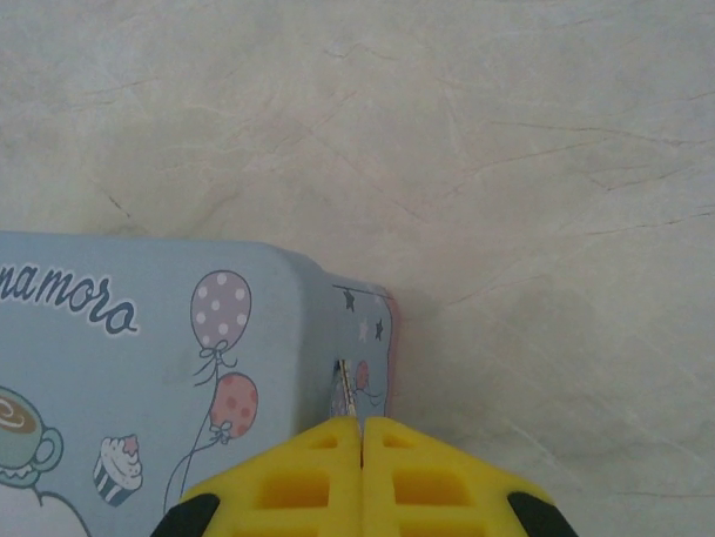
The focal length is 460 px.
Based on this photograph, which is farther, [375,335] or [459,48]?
[459,48]

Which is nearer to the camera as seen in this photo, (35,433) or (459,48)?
(35,433)

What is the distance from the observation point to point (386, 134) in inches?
6.68

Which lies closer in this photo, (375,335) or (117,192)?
(375,335)

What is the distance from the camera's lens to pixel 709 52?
5.36 inches

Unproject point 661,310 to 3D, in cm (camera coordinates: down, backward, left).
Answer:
(1.2, -13.3, -8.8)

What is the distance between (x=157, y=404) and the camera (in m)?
0.094

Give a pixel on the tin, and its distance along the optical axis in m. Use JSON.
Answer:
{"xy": [136, 339], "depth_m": 0.097}

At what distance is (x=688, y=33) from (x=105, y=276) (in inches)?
6.93

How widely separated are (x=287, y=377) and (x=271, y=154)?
0.122m

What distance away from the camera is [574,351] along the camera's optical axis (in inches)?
5.50

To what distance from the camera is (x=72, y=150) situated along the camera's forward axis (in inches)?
9.03

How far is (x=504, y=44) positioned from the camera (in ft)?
0.519

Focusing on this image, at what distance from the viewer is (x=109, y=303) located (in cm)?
10.1

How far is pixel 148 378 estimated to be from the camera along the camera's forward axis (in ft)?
0.313

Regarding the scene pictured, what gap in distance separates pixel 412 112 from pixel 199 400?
12.4 centimetres

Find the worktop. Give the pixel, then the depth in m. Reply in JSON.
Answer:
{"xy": [512, 162], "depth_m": 0.153}

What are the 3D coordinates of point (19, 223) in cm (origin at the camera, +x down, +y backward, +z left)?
(-2.3, -23.7, 17.7)

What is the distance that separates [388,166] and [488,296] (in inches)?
2.32
